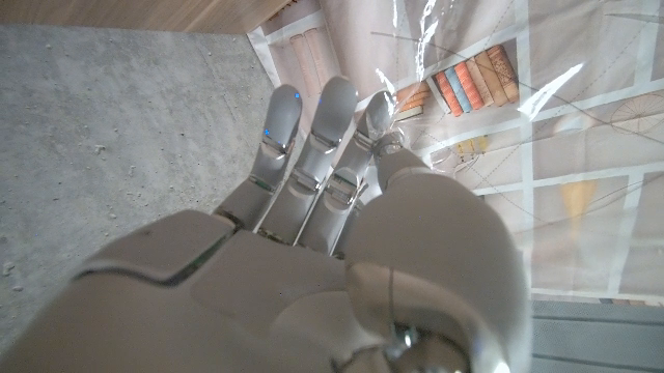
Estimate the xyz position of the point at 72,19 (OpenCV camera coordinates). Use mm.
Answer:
(-320, -197, 280)

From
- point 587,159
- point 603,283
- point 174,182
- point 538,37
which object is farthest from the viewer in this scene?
point 603,283

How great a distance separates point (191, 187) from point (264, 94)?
0.961 feet

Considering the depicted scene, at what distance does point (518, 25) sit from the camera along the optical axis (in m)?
0.410

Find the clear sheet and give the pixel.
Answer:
(467, 114)

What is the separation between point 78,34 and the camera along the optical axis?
0.295 metres

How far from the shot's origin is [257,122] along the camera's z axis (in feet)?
1.773

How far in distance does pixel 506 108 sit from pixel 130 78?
66.3 cm

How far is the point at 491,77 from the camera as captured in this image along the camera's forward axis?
18.07 inches

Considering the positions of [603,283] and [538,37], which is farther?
[603,283]

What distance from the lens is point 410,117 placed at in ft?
1.813

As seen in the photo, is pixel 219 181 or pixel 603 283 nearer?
pixel 219 181

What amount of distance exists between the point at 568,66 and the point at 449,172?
0.264 meters

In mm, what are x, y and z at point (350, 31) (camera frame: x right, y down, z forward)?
(31, -332, 507)

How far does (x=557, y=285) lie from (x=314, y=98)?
77.6 cm

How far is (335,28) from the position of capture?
512 mm

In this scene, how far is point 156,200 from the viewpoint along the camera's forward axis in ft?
1.116

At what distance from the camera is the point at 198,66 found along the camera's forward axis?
433 millimetres
